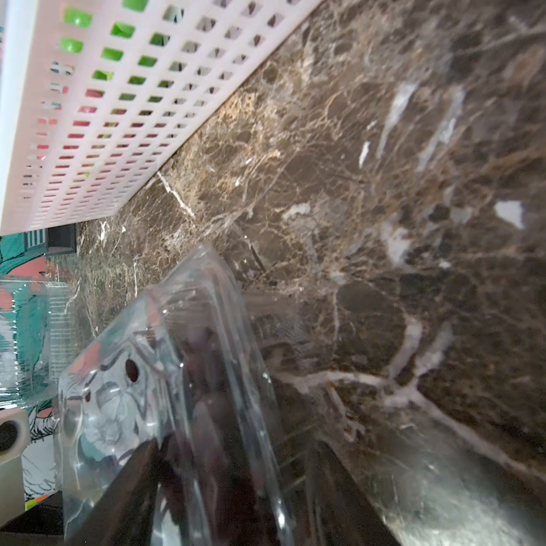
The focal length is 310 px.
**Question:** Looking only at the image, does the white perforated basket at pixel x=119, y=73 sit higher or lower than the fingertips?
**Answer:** higher

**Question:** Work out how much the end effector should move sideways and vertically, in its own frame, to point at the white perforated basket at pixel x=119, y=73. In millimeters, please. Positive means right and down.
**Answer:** -43, -102

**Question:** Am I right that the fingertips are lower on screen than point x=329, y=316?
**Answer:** yes

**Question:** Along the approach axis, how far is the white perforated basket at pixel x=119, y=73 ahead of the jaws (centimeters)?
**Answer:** 7.5

